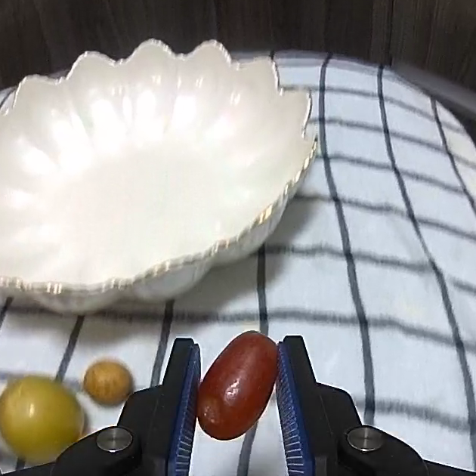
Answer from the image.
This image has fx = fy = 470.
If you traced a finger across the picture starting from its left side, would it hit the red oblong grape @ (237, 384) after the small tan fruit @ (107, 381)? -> Yes.
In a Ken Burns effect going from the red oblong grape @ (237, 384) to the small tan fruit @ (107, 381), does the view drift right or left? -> Left.
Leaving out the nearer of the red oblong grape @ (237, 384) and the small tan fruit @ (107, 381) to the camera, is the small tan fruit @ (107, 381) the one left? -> Yes.
